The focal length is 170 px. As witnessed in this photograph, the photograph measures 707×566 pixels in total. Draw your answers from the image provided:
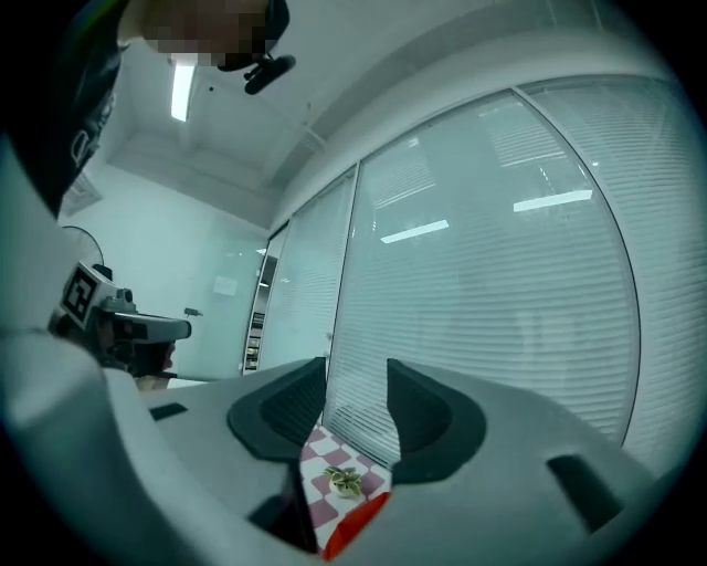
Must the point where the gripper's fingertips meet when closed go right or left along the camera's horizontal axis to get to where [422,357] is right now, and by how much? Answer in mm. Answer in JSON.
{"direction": "right", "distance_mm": 219}

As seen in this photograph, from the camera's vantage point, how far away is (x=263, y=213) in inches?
99.53

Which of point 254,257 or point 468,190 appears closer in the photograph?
point 468,190

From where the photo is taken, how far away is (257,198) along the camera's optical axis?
2477 millimetres

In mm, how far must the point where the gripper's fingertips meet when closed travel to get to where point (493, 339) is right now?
456

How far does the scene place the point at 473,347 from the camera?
379 millimetres

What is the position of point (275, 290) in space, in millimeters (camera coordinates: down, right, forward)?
(110, -766, 1516)

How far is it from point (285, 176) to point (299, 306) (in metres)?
2.63

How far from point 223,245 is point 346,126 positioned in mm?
2245

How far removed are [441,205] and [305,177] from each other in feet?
6.59

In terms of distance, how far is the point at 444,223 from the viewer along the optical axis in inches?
21.07

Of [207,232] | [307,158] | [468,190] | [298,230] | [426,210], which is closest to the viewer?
[468,190]

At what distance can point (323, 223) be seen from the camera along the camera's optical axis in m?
1.21

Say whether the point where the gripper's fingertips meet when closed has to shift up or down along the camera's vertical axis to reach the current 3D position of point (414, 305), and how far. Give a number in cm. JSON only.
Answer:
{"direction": "down", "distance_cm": 3.8}

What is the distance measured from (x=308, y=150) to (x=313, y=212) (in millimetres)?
1535

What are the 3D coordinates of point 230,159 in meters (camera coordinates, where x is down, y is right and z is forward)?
(-2.086, -2.177, 2.123)

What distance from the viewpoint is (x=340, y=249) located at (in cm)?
95.1

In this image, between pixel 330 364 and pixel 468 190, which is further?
pixel 330 364

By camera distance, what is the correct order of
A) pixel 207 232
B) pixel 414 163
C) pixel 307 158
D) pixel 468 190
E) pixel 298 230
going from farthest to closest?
pixel 307 158, pixel 207 232, pixel 298 230, pixel 414 163, pixel 468 190

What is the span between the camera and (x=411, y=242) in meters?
0.62

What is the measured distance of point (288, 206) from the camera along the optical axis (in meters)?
2.04

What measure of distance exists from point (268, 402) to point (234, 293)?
2.55 m

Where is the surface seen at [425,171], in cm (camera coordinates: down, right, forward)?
(-48.6, 32.2, 64.5)

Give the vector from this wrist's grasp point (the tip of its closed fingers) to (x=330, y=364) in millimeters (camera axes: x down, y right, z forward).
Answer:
(356, -108, 633)

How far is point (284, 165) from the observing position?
233.8 cm

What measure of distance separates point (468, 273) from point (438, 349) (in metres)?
0.25

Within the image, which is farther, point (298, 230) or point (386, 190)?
point (298, 230)
